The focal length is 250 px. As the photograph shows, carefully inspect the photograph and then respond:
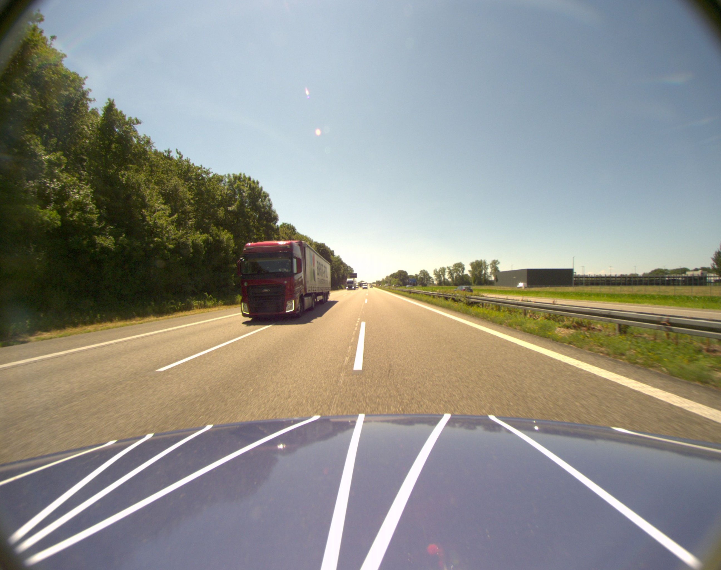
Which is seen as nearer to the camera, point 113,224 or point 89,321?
point 89,321

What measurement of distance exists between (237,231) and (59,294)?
20.3m

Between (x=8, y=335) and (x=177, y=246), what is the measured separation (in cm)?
1106

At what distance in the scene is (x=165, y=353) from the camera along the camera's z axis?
21.8 feet

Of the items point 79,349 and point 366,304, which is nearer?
point 79,349

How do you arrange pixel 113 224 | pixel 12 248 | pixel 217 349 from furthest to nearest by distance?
pixel 113 224 > pixel 12 248 > pixel 217 349

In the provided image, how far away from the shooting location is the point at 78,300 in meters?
13.4

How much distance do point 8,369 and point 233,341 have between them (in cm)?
441

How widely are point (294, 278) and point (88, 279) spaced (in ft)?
40.0

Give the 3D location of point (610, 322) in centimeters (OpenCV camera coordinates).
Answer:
(640, 91, 652)

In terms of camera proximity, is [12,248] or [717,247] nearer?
[12,248]

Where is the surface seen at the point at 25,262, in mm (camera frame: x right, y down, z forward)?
(-13874, -1033, 10429)

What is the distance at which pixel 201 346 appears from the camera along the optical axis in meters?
7.43

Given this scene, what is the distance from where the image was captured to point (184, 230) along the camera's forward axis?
19936 mm

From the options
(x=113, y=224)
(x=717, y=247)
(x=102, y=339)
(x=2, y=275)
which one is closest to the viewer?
(x=102, y=339)

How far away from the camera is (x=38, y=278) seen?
36.2ft

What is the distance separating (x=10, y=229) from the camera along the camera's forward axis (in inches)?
390

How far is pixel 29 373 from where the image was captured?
528 cm

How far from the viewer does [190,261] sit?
2162cm

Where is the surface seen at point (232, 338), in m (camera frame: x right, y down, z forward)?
(-4.34, 1.69, 8.52)

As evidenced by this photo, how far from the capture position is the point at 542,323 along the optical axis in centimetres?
870

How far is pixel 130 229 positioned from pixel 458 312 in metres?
20.8

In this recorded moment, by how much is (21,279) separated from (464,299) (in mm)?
21439
